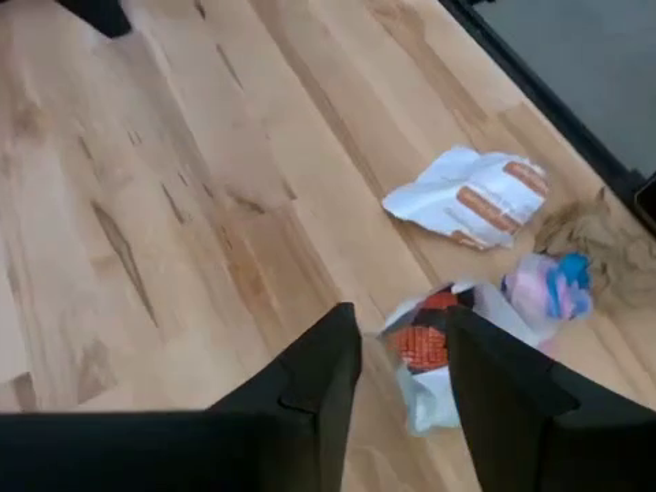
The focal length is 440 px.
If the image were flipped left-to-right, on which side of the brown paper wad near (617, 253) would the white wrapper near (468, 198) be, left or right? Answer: right
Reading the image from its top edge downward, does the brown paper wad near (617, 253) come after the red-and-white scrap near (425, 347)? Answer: no
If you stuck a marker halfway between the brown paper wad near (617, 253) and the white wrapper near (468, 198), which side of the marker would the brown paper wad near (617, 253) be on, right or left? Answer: right
